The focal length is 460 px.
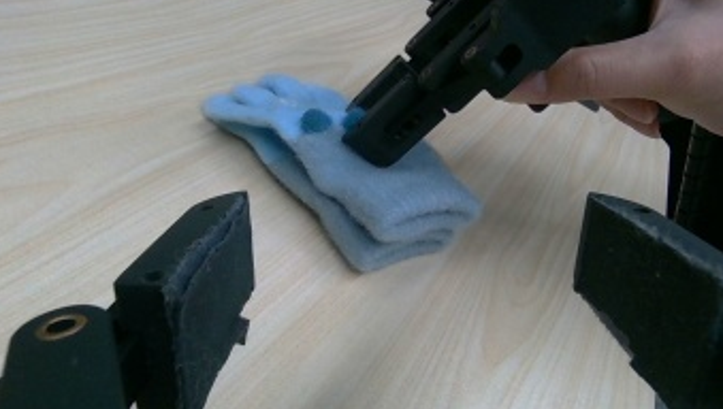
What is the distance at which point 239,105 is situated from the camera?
8.69 inches

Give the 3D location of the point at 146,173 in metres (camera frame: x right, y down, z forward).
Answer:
(-0.089, -0.013, 0.193)

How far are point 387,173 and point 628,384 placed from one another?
0.449 feet

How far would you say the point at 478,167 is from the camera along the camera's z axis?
279 mm

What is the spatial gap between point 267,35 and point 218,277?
0.264 m

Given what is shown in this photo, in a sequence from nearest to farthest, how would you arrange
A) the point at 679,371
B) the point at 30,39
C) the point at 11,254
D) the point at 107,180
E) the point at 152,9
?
1. the point at 679,371
2. the point at 11,254
3. the point at 107,180
4. the point at 30,39
5. the point at 152,9

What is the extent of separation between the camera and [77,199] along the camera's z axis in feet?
0.570

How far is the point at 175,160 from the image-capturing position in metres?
0.203

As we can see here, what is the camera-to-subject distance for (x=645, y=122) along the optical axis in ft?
0.639

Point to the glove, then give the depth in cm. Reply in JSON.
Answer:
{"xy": [372, 186], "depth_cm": 18.7}

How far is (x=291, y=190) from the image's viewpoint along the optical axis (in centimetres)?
21.2

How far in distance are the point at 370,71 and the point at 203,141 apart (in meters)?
0.146

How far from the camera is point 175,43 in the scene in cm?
26.7

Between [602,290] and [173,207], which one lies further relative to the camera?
[173,207]

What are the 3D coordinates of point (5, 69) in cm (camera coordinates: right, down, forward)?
(-15.9, -6.1, 20.8)

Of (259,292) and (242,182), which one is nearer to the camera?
(259,292)

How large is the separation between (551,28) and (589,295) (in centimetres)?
9.0

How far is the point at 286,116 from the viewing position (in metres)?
0.208
